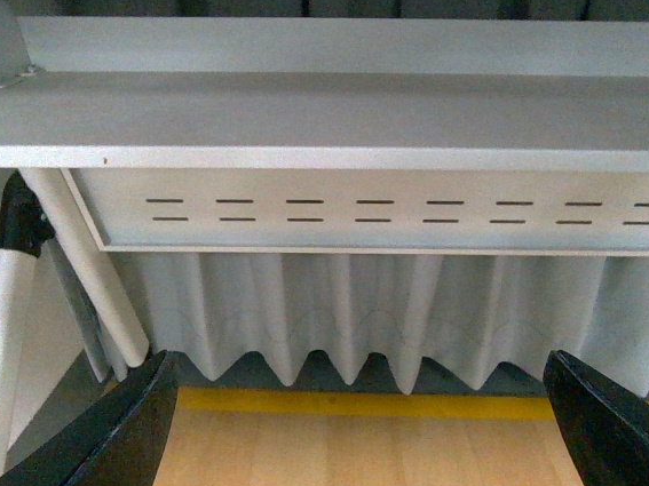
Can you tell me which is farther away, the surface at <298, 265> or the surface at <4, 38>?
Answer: surface at <298, 265>
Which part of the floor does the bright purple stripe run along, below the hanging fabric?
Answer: The stripe is yellow, not purple, and it runs along the far edge of the wood-look floor.
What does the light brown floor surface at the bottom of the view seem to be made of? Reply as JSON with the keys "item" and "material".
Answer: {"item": "floor surface", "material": "wood or wood-look laminate"}
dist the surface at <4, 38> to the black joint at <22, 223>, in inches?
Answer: 8.0
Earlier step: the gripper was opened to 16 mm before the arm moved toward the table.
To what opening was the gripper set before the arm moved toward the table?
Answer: The gripper was opened to 16 mm.
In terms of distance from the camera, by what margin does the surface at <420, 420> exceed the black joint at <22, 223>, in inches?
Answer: 10.7
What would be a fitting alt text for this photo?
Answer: A bare, pale tabletop seen from a robot's gripper, with a slotted panel under it and draped fabric behind.
